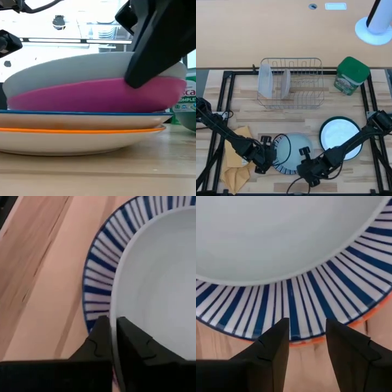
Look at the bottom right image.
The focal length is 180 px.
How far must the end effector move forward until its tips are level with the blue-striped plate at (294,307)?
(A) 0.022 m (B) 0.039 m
A
